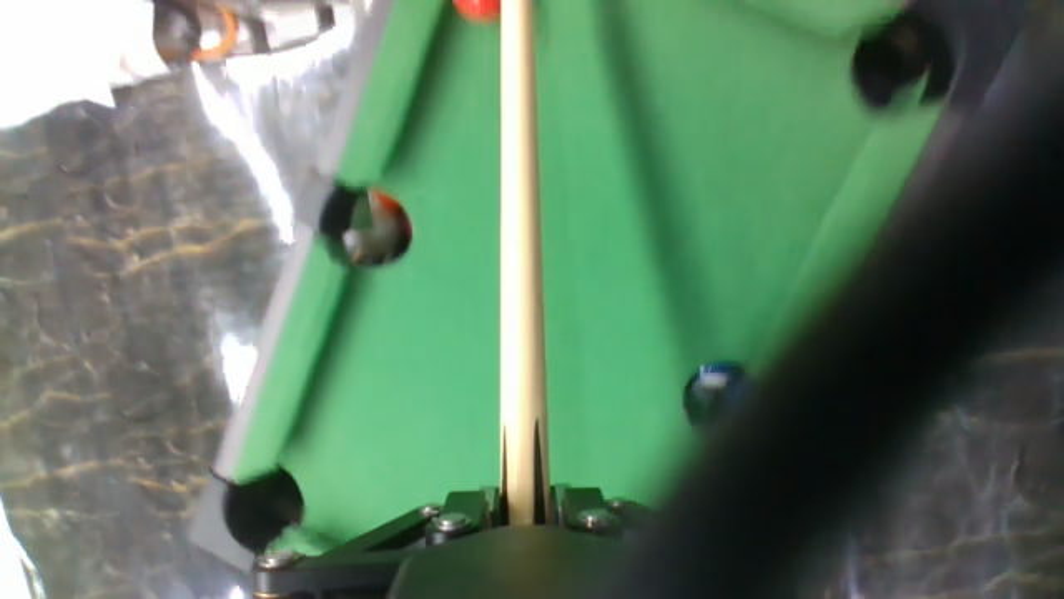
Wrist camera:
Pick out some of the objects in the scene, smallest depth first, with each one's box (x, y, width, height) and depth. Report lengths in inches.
1. green mini pool table: [214, 0, 730, 552]; 12.1 in
2. dark blue billiard ball: [683, 361, 67, 67]; 12.7 in

